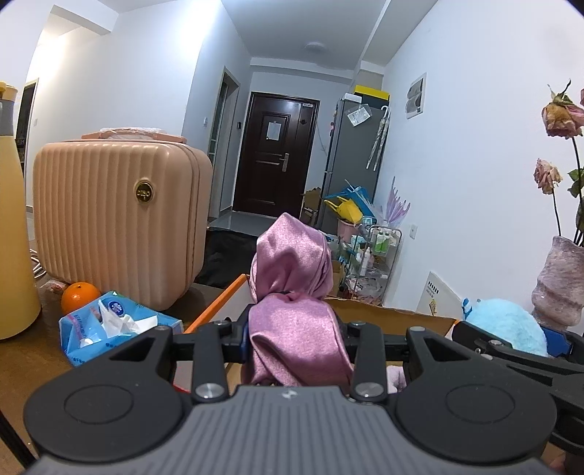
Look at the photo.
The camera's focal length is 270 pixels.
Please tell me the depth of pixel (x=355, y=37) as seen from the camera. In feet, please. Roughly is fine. 8
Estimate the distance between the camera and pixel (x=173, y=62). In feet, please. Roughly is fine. 7
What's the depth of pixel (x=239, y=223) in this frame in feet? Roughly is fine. 14
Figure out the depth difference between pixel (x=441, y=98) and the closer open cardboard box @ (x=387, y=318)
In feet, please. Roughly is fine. 3
